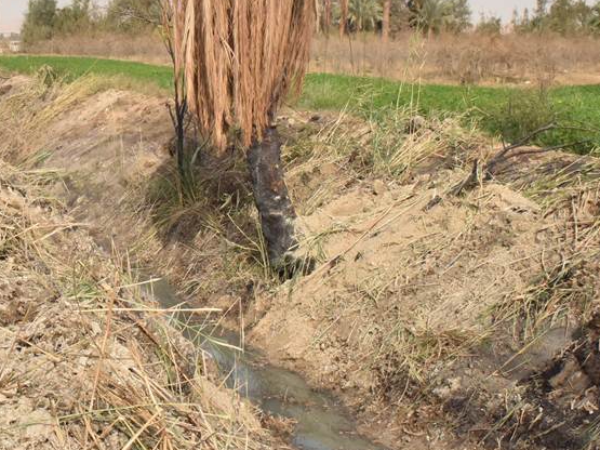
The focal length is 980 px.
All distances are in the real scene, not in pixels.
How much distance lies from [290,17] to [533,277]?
91.2 inches

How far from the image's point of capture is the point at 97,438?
3276 mm

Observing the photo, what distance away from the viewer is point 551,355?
5.74m

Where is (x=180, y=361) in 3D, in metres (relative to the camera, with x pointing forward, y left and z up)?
(4.32, 0.54, -0.61)

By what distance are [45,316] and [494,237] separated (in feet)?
12.1

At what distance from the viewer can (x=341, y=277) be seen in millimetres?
7260

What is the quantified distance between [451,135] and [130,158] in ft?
13.4

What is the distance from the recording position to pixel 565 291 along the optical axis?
237 inches

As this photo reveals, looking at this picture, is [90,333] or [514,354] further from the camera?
[514,354]

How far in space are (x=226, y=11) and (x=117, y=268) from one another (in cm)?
232

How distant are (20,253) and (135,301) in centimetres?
140

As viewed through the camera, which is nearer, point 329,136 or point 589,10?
point 329,136

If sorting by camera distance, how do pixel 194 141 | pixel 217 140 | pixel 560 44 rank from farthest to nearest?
pixel 560 44 → pixel 194 141 → pixel 217 140

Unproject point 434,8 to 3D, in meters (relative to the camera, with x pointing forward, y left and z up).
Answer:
(35.42, -4.55, 7.63)

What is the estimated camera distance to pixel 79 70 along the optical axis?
1800 cm

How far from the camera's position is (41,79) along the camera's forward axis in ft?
53.8

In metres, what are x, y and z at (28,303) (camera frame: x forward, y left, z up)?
(4.45, 1.27, -0.37)

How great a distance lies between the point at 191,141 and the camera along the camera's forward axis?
958cm

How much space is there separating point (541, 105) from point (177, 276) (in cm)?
357

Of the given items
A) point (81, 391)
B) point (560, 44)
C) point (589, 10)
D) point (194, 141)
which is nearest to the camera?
point (81, 391)

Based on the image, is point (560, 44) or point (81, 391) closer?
point (81, 391)

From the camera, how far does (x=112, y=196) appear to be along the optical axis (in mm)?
10701

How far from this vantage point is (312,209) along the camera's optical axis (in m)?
8.29
